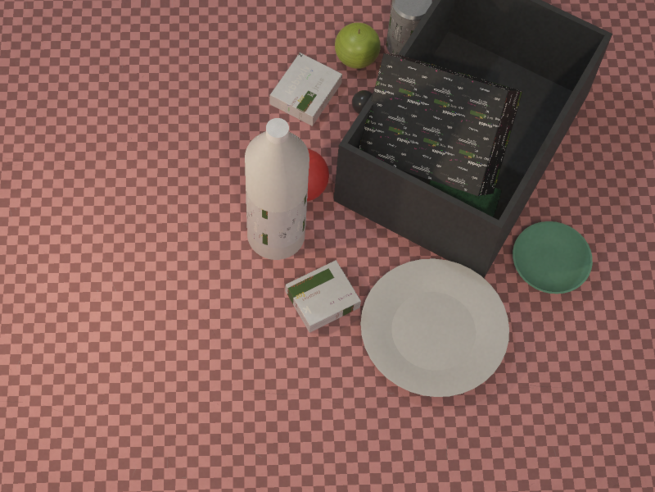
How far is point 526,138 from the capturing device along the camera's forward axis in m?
2.098

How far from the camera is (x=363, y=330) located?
192.4cm

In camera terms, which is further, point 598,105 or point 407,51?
point 598,105

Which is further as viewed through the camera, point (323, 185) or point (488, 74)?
point (488, 74)

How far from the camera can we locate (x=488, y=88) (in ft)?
6.017

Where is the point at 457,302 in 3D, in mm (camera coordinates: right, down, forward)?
(193, 83, 1968)

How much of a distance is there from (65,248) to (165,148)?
0.738 feet

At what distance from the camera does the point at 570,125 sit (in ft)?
6.919

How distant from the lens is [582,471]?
73.47 inches

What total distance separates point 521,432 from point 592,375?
0.461ft

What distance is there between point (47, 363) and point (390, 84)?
63.6cm

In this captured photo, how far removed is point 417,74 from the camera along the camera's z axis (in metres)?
1.882

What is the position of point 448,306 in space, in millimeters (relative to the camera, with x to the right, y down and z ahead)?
(179, 89, 1964)

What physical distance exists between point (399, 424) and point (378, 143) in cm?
40.6

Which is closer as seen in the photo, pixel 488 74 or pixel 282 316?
pixel 282 316

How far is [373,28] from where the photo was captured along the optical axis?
2181mm

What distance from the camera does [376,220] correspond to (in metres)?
2.019

